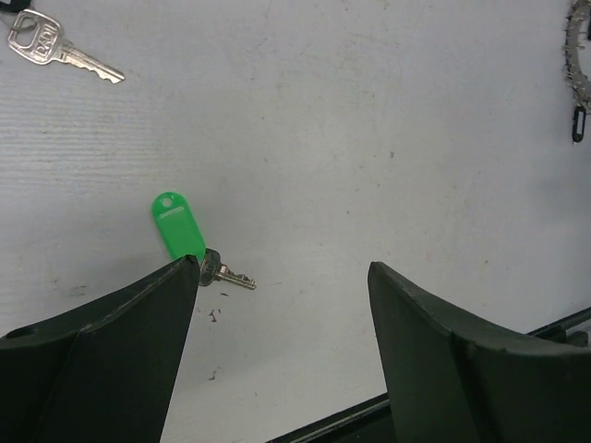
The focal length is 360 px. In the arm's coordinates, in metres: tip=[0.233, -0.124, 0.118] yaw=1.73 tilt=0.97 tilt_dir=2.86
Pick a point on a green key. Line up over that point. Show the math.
Green key: pixel (178, 226)
Going straight down, the gripper lands at: (203, 245)
Gap right in the image ≈ -0.016 m
Gap up in the image ≈ 0.013 m
Image right, in the arm's axes = (cos(yaw), sin(yaw)) = (cos(1.73), sin(1.73)) = (-0.159, 0.987)
Image up, in the arm's axes = (-sin(yaw), cos(yaw)) = (-0.987, -0.159)
Move = gap right × image right + gap up × image up = -0.016 × (-0.159, 0.987) + 0.013 × (-0.987, -0.159) = (-0.010, -0.018) m
Target = tip + move = (0.233, -0.124) + (-0.010, -0.018) = (0.223, -0.142) m
Length of the move = √((-0.010)² + (-0.018)²) = 0.021 m
Lined up already (within 0.02 m)? 0.021 ≥ 0.02, so no
